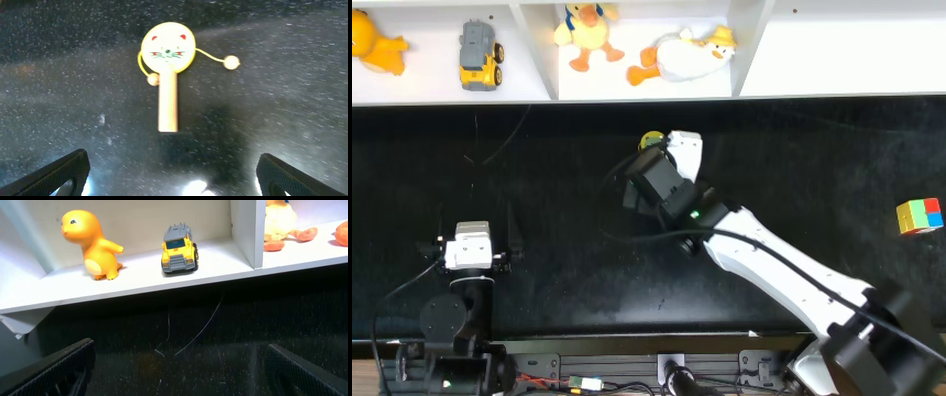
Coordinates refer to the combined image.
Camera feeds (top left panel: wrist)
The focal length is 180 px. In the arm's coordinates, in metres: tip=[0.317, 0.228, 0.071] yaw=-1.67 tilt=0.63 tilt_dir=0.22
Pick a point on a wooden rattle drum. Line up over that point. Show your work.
Wooden rattle drum: at (168, 53)
Where the gripper would land: (188, 140)
Offset right in the image ~ -0.019 m
Offset up in the image ~ 0.078 m
Image right, in the arm's axes = (cos(yaw), sin(yaw)) = (cos(-1.67), sin(-1.67)) = (-0.099, -0.995)
Image up, in the arm's axes = (-sin(yaw), cos(yaw)) = (0.995, -0.099)
Move = offset right * image right + offset up * image up = -0.019 * (-0.099, -0.995) + 0.078 * (0.995, -0.099) = (0.079, 0.011) m
Goal = tip + move = (0.317, 0.228) + (0.079, 0.011) = (0.396, 0.239) m
Distance to move = sqrt(0.079**2 + 0.011**2) = 0.080 m
Lined up already (within 0.02 m)? 0.080 >= 0.02, so no
